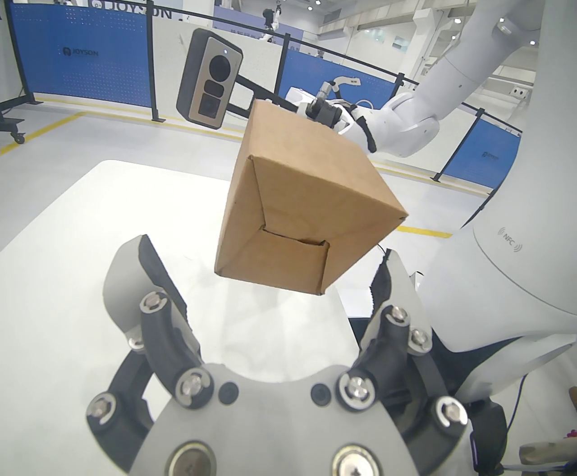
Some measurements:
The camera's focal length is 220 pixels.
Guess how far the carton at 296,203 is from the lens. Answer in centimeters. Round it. 11 centimeters
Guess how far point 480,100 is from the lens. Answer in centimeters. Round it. 344 centimeters
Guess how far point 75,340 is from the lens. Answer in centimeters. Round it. 26 centimeters
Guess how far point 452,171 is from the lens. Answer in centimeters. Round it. 357 centimeters
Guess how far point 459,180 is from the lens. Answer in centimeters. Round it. 371 centimeters
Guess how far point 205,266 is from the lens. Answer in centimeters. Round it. 40 centimeters
